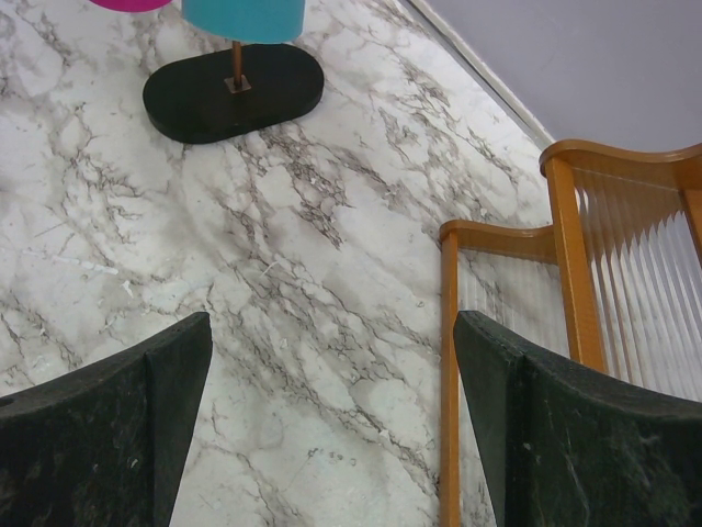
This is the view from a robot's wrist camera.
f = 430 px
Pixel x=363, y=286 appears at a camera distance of 44.8 centimeters.
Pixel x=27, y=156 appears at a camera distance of 44.9 centimeters.
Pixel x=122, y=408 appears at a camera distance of 8.9 centimeters.
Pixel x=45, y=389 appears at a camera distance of 8.1 centimeters.
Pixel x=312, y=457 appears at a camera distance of 36.8 centimeters.
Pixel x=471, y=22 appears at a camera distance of 63.9 centimeters.
